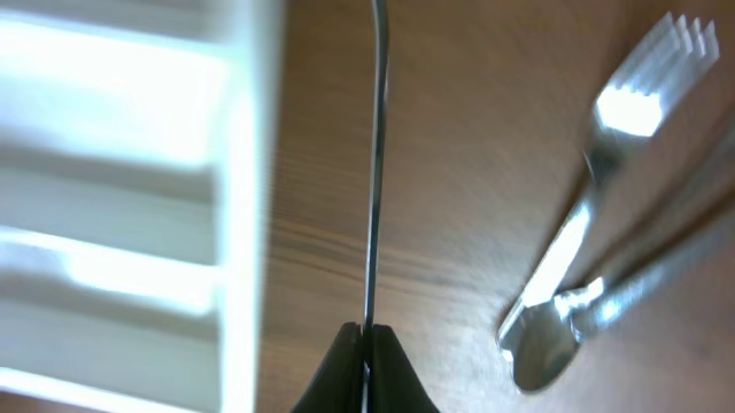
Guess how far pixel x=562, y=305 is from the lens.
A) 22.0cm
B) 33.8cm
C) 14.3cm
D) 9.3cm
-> A) 22.0cm
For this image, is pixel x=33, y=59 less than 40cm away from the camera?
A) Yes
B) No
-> A) Yes
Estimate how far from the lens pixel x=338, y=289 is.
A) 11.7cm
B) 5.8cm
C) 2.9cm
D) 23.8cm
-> D) 23.8cm
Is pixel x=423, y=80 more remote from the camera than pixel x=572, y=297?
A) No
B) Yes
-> A) No
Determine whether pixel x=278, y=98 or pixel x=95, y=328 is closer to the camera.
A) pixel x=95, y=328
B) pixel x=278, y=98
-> B) pixel x=278, y=98
